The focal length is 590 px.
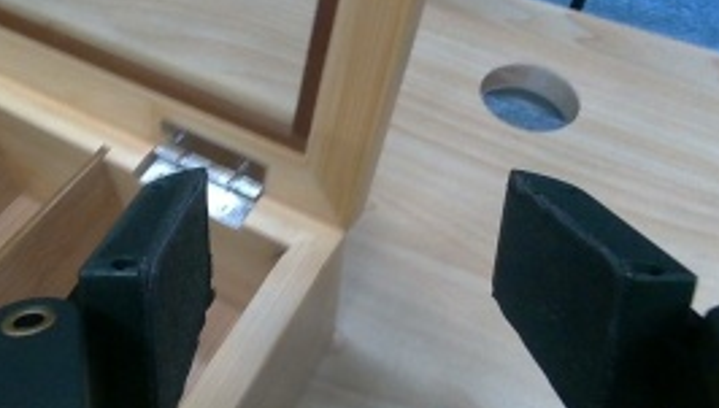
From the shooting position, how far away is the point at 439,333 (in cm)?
23.2

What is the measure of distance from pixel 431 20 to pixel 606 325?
0.975ft

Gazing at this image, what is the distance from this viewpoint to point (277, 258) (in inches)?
6.71

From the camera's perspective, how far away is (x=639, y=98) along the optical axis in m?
0.32

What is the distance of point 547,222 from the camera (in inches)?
3.52

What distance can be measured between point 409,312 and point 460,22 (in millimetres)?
189

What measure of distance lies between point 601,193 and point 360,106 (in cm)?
16.8

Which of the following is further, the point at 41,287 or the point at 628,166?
the point at 628,166

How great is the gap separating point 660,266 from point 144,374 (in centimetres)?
6.4

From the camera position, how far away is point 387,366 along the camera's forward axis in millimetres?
222

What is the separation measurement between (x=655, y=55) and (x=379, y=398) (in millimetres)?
252

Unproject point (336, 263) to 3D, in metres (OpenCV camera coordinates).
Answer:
(-0.007, 0.017, 0.173)

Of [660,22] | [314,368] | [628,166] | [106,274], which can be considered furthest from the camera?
[660,22]

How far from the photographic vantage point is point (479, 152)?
288 millimetres

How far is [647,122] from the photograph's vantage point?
1.012ft

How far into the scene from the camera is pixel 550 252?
0.09 meters

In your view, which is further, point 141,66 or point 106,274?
point 141,66

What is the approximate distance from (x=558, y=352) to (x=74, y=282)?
0.16 meters

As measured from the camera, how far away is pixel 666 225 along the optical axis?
0.887 ft

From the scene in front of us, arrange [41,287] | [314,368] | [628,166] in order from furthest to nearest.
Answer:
[628,166], [314,368], [41,287]

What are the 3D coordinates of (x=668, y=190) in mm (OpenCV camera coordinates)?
(140, -6, 283)

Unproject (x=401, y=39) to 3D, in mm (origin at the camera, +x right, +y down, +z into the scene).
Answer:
(10, -39, 141)

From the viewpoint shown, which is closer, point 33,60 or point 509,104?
point 33,60
